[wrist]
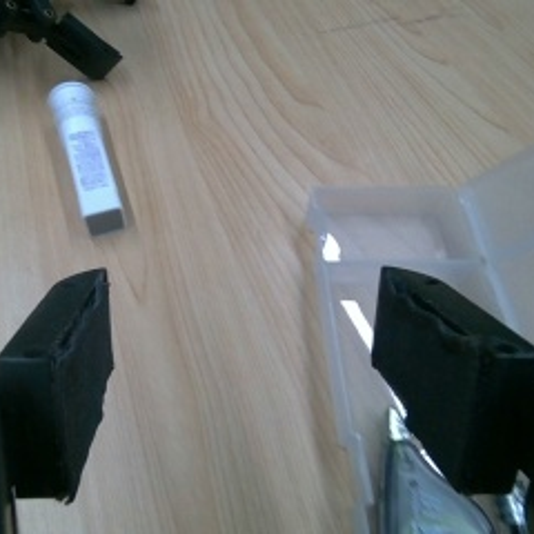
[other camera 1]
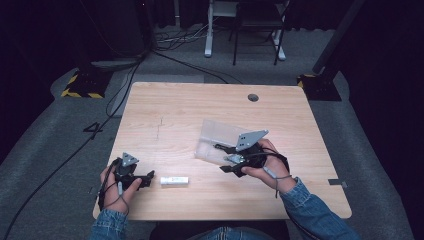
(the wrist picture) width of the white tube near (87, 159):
0.020 meters
